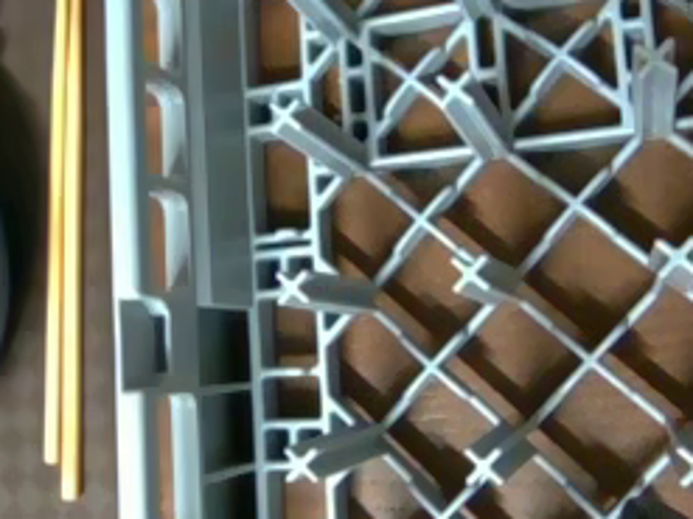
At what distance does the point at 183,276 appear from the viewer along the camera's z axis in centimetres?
31.5

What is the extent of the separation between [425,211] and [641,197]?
0.074m

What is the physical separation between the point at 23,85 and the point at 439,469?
25.8 cm

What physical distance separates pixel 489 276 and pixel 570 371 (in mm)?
73

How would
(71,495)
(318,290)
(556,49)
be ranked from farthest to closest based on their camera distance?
1. (71,495)
2. (556,49)
3. (318,290)

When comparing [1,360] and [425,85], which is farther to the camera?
[1,360]

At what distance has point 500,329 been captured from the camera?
0.345 metres

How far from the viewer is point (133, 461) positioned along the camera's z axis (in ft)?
0.922

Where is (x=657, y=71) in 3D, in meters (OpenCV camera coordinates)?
(0.083, -0.051, 0.260)

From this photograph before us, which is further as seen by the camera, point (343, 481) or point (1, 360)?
point (1, 360)

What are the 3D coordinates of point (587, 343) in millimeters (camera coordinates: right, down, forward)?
(82, 29, 333)

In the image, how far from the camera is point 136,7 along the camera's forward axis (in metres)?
0.299

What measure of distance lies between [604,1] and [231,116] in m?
0.142

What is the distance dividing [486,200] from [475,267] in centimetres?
8.8

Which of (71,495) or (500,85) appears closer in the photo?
(500,85)

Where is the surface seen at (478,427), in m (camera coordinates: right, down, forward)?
(0.047, 0.061, 0.344)

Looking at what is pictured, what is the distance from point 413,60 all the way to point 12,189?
197mm

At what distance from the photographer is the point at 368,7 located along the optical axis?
1.186 ft

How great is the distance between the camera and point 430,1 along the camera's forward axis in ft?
1.173

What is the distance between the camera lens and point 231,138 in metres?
0.356

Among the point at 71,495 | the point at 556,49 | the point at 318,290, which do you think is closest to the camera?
the point at 318,290

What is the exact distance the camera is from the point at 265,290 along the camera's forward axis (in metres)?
0.361

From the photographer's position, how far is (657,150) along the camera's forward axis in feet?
1.099
